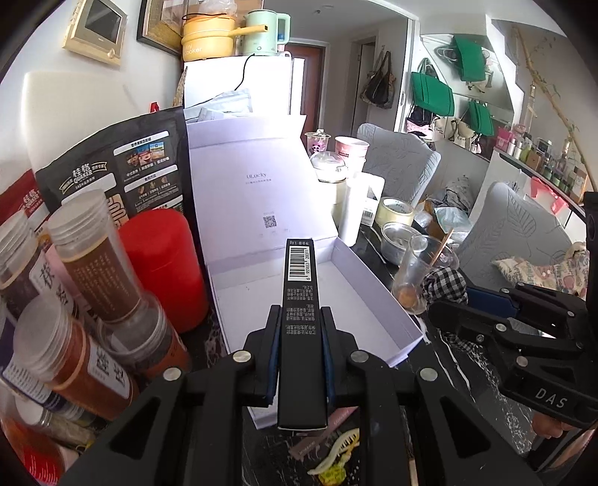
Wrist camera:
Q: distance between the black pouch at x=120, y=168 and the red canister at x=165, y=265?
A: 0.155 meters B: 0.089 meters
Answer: A: 0.155 meters
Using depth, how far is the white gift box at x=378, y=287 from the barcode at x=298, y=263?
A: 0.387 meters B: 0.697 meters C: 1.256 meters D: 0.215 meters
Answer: D: 0.215 meters
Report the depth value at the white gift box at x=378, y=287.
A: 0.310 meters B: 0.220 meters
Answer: A: 0.310 meters
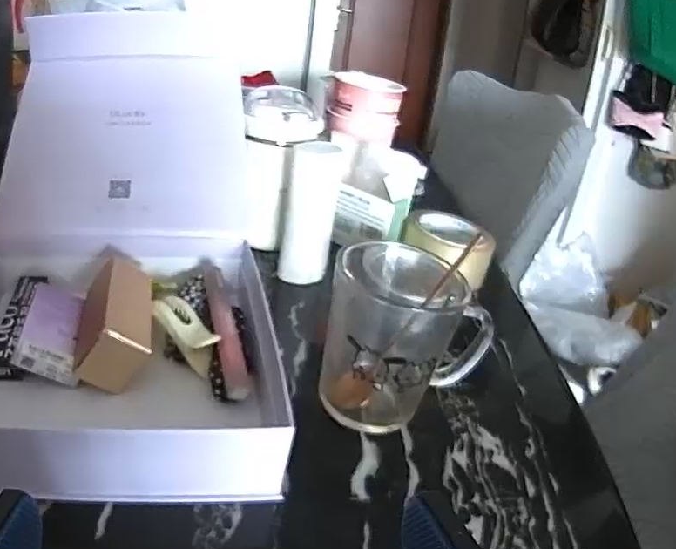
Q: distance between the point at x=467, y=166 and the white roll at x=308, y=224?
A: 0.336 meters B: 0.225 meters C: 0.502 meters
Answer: C: 0.502 meters
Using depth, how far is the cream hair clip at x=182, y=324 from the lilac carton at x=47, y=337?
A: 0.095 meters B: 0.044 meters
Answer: A: 0.095 meters
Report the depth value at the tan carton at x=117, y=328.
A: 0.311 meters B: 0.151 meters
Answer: A: 0.311 meters
